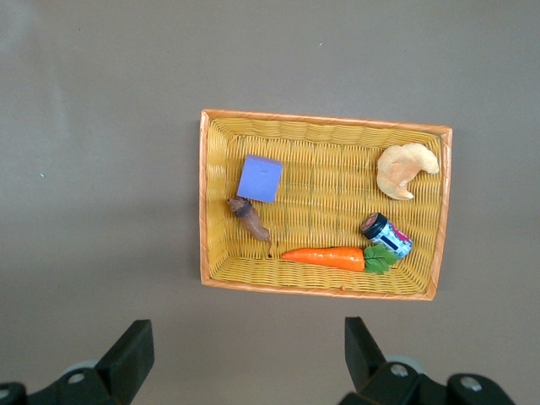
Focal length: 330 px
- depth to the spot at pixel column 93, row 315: 24.2 inches
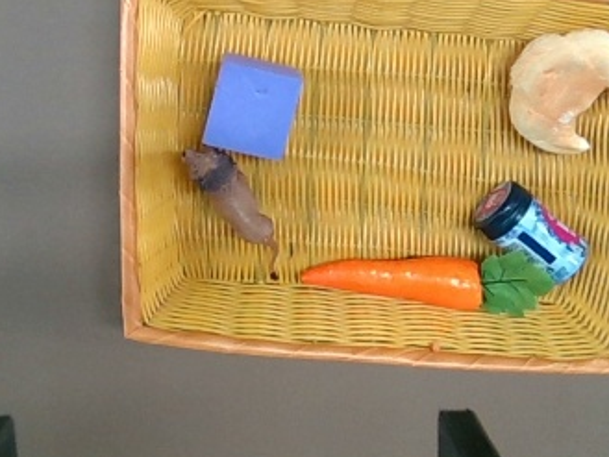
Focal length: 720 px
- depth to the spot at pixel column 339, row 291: 23.2 inches
